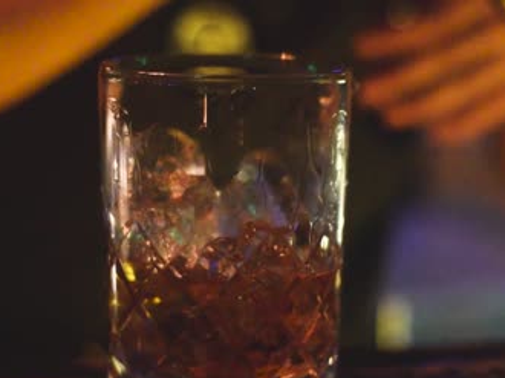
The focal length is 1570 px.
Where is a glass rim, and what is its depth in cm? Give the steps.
Pixel: (219, 74)
Edges: (100, 65), (351, 71)
Apparent span = √((351 − 100)² + (71 − 65)²) = 251 px
True span ≈ 9.2 cm
Distance = focal length × true span ÷ apparent span = 1570 × 9.2 ÷ 251 = 57.5 cm
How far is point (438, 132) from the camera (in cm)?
77.0
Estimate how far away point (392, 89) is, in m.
0.759
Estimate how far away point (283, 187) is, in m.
0.585
